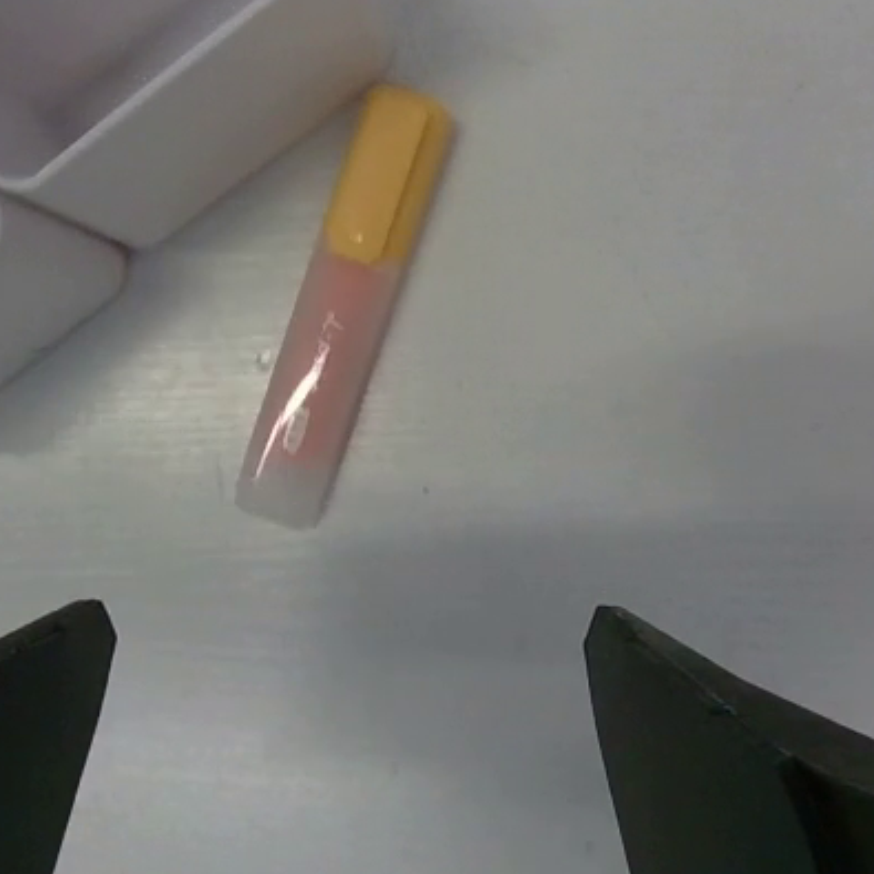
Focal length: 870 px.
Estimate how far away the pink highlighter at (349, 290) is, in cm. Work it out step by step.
True size ≈ 11.7 cm
Endpoints: (271, 518), (418, 95)
Apparent size = √((418 − 271)² + (518 − 95)²) = 448 px
Distance from the camera = focal length × true size ÷ apparent size = 870 × 11.7 ÷ 448 = 22.7 cm
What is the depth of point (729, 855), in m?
0.088
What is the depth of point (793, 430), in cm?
23.0
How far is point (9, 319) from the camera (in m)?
0.214
